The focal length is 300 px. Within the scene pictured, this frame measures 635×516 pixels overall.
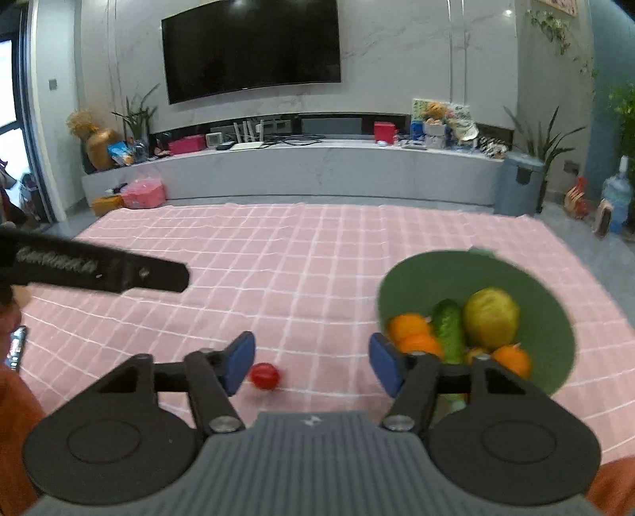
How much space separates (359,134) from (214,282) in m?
1.735

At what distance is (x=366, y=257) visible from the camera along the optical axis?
44.7 cm

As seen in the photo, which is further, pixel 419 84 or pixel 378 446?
pixel 419 84

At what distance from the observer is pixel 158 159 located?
187.0cm

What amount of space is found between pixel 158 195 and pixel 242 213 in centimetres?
163.1

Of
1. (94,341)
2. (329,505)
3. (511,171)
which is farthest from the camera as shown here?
(511,171)

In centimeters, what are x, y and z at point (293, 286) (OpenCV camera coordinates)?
(-2.8, 2.4, 39.7)

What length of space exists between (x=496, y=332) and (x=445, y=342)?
0.184 ft

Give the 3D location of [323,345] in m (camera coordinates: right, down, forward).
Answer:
(0.009, 0.082, 0.310)

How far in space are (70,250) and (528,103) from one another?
2.313 meters

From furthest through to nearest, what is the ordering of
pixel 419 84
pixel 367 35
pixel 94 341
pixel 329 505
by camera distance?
pixel 419 84
pixel 367 35
pixel 94 341
pixel 329 505

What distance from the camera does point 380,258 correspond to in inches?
17.38

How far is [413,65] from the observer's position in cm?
144.6

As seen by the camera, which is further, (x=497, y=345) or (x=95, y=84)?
(x=95, y=84)

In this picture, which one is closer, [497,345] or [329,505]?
[329,505]

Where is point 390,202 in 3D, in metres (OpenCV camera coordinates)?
(0.450, -0.391, 1.699)

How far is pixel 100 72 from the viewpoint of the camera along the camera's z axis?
164.7 cm

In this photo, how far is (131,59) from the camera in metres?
1.577

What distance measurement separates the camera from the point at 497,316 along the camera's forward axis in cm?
24.5

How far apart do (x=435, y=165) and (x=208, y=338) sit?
164.6 centimetres

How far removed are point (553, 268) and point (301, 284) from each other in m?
0.430

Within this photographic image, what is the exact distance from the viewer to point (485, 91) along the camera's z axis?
1.431 metres

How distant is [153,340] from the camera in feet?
1.050
